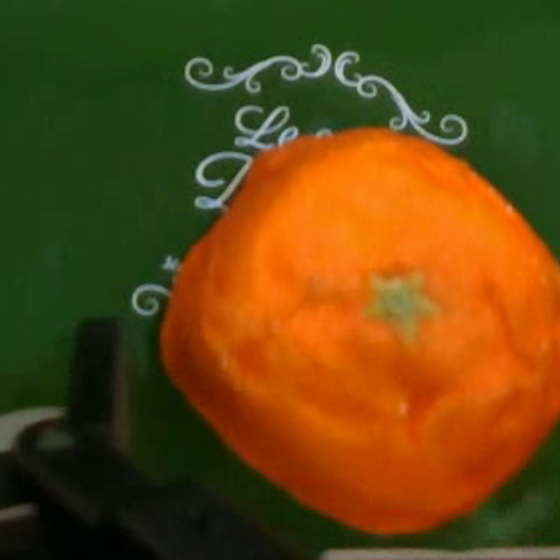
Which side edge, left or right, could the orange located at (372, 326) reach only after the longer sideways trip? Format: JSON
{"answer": "left"}
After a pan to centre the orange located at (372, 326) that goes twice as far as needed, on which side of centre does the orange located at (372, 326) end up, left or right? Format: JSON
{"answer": "left"}
